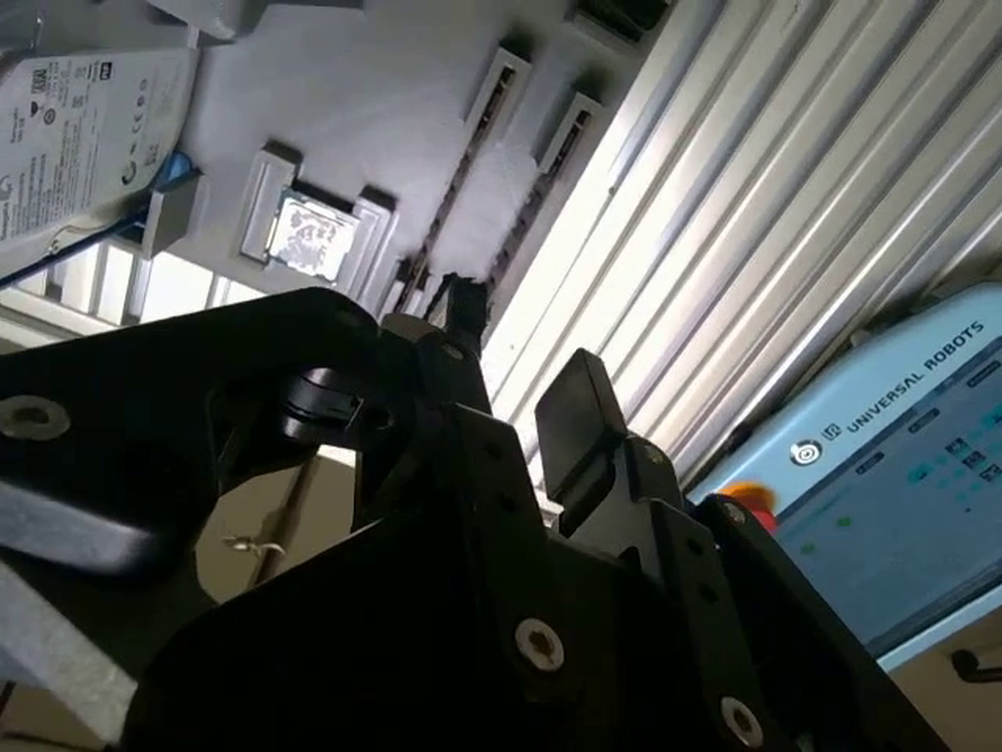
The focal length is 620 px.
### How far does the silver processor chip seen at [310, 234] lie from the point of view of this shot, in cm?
29.2 cm.

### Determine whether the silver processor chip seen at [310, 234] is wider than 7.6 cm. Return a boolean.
False

